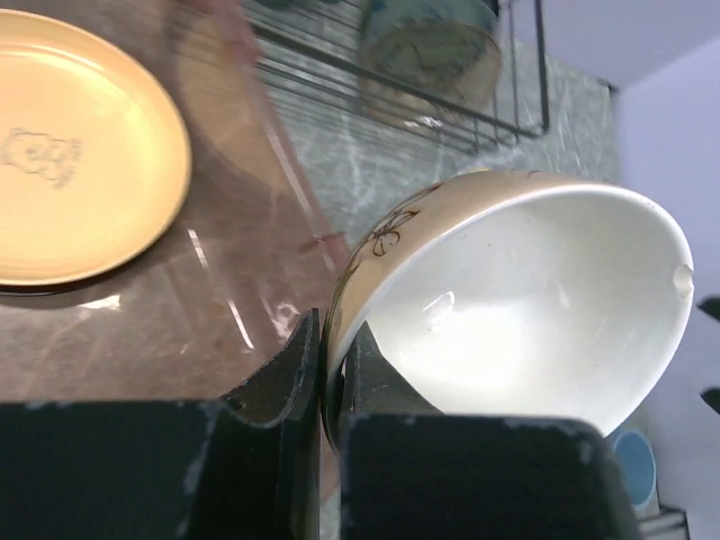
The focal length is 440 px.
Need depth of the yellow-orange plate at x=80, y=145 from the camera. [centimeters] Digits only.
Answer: 33
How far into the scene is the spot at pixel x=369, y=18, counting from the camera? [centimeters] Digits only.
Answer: 46
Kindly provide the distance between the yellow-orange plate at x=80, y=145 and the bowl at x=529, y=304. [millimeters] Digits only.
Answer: 335
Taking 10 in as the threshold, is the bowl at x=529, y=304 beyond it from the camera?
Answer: No.
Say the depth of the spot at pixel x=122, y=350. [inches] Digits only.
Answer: 14
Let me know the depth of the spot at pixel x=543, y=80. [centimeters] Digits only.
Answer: 50
